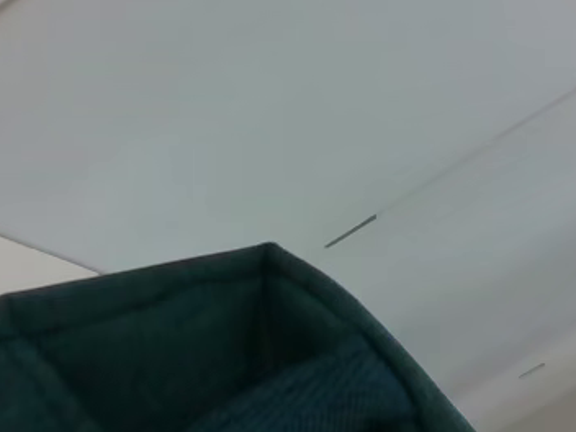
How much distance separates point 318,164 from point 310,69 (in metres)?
0.103

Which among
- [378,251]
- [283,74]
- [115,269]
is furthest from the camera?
[378,251]

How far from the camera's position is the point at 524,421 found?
172.8 centimetres

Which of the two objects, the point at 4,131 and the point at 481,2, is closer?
the point at 4,131

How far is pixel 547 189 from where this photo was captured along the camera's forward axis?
818 mm

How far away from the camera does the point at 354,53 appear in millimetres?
525

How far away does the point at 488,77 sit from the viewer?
2.004 feet

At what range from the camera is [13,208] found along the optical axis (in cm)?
51.8

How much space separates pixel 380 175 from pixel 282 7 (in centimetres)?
22.0

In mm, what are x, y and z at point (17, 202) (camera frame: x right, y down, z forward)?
(-140, -7, 514)

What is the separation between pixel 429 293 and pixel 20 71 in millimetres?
569

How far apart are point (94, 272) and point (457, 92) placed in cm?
24.9

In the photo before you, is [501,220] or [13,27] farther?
[501,220]

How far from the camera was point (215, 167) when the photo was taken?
566 millimetres

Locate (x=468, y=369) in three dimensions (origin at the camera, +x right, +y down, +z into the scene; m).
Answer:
(0.224, 0.190, 1.242)

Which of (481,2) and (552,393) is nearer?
(481,2)

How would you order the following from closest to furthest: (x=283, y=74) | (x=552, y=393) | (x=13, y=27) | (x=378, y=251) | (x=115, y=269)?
(x=13, y=27), (x=283, y=74), (x=115, y=269), (x=378, y=251), (x=552, y=393)

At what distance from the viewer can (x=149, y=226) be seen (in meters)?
0.593

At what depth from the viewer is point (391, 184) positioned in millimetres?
684

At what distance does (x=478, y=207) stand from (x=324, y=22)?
1.110 feet

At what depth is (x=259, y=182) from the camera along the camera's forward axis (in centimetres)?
60.3

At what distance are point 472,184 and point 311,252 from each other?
13.2 centimetres

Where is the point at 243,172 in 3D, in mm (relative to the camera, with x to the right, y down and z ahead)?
(-26, -26, 584)
